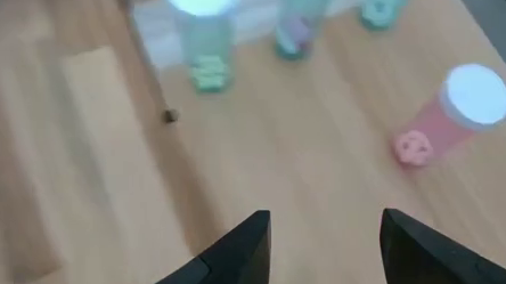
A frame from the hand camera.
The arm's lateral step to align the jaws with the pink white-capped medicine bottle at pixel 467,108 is 0.056 meters right.
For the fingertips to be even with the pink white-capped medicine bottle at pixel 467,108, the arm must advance 0.041 meters.
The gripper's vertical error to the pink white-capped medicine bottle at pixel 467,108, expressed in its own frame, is 0.026 meters up.
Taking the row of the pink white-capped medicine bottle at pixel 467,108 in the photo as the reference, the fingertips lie below it.
